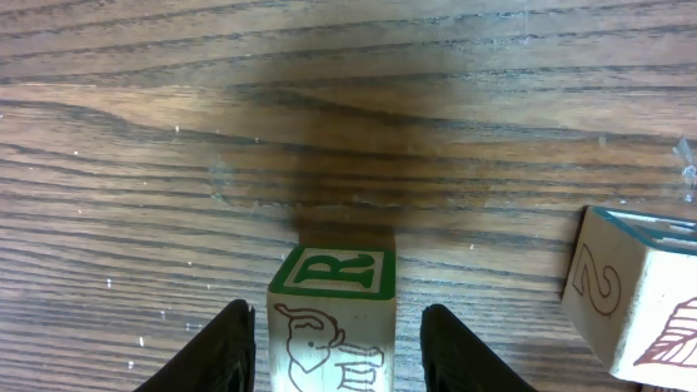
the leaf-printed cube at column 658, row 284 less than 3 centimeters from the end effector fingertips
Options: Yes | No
No
